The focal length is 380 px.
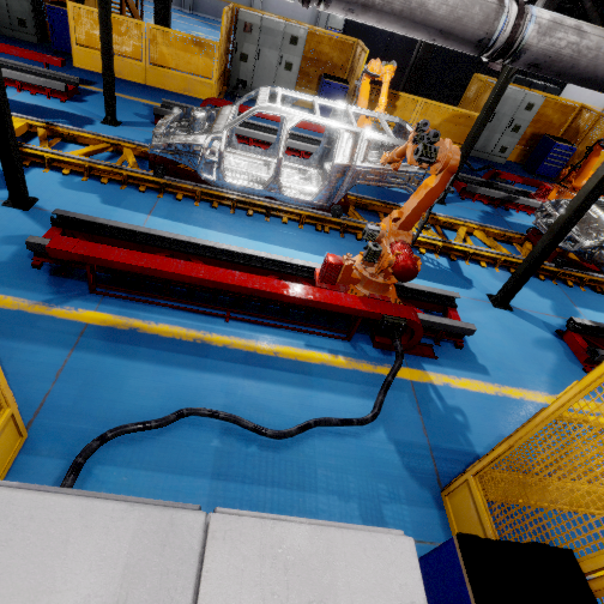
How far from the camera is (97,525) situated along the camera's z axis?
1058 millimetres

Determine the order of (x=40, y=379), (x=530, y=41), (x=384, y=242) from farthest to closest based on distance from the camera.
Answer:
(x=384, y=242)
(x=530, y=41)
(x=40, y=379)

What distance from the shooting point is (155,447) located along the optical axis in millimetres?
3430

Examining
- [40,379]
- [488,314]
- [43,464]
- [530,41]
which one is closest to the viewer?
[43,464]

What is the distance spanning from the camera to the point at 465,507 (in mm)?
3583

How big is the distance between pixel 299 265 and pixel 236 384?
2218 mm

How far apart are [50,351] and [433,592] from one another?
3973mm

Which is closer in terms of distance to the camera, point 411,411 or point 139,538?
point 139,538

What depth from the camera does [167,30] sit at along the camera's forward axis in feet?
33.9

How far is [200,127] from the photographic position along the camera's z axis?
7.30m

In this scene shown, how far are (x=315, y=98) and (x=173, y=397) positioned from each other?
19.4 feet

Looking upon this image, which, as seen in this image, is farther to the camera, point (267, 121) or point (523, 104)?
point (523, 104)

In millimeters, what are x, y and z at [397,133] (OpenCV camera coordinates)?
(1850, -3312, 7814)

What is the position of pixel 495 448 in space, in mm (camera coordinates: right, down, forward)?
(1629, 1250, 3353)

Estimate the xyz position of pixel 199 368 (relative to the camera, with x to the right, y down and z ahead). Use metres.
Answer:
(-1.16, 0.75, 4.22)

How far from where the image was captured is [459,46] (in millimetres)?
4086

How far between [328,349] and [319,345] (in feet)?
0.43

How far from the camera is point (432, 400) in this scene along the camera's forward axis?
4844 mm

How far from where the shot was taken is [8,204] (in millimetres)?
5406

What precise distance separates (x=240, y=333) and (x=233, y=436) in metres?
1.42

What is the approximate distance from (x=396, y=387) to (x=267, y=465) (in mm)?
1989

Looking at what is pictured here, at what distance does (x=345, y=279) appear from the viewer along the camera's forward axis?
5.36 meters
